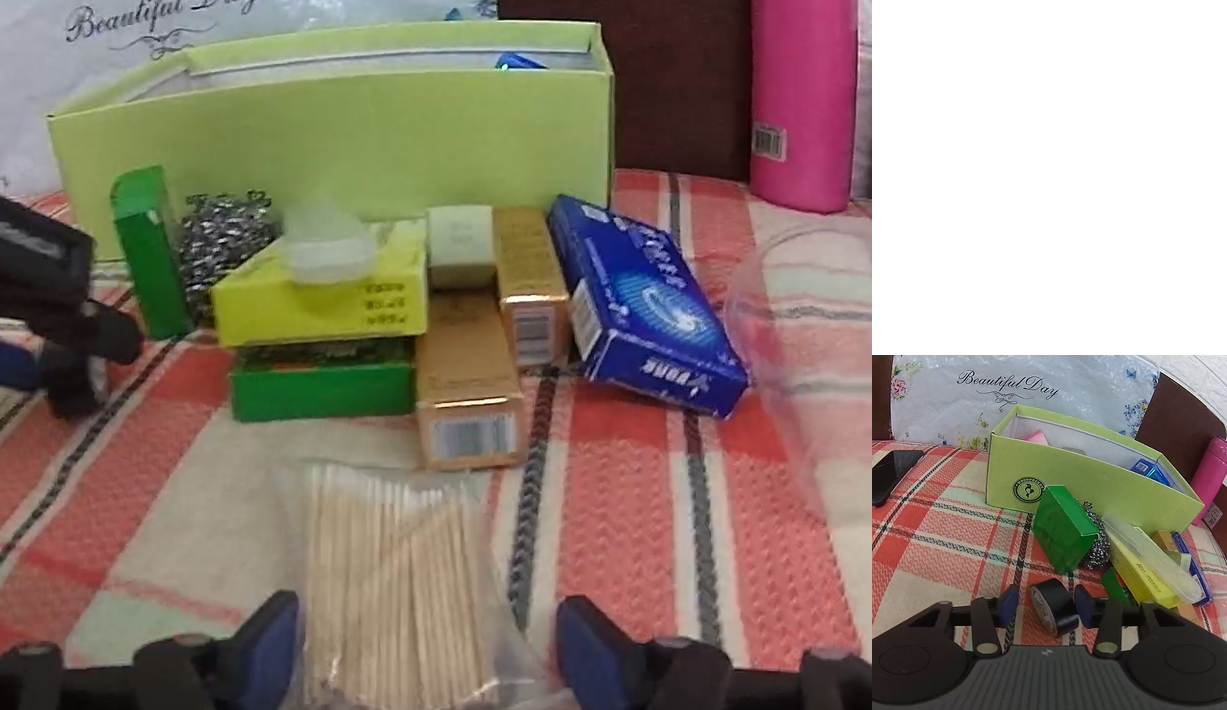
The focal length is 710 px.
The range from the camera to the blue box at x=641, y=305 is 239 mm.
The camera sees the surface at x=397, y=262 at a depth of 224 mm.
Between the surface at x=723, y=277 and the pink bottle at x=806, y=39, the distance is 163 mm.
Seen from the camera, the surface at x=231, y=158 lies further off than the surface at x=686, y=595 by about 153 mm.
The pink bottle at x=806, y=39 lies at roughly 332 mm from the camera.
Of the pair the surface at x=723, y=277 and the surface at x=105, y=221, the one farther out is the surface at x=105, y=221.
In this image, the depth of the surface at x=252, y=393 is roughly 235 mm.
